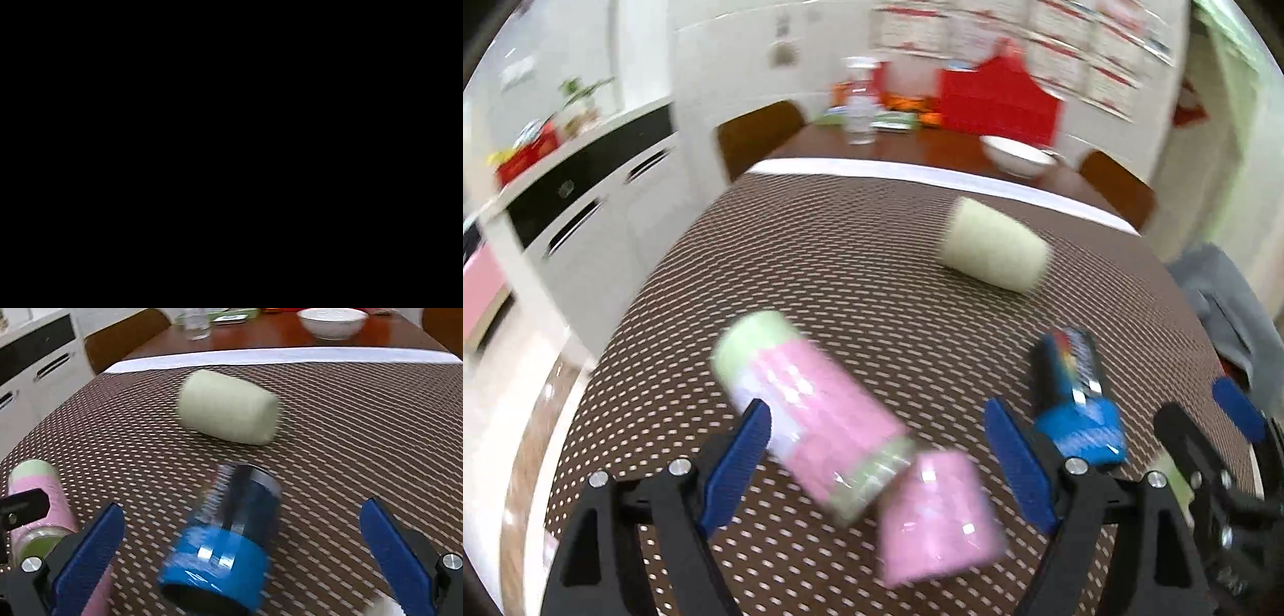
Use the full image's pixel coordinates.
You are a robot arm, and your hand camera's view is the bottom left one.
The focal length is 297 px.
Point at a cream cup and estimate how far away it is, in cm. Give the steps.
Position in the image: (228, 410)
Endpoints: (179, 393), (279, 424)
Span in pixels = √((279 - 179)² + (424 - 393)²) = 105 px
Actual span ≈ 12.4 cm
Depth = focal length × actual span / span in pixels = 297 × 12.4 / 105 = 35.1 cm
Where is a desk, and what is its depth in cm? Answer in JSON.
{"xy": [408, 430], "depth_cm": 33.6}
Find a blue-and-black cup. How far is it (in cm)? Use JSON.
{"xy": [223, 544], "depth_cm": 16.7}
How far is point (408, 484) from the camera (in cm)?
26.3
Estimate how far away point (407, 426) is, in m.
0.34
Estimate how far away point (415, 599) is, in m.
0.07
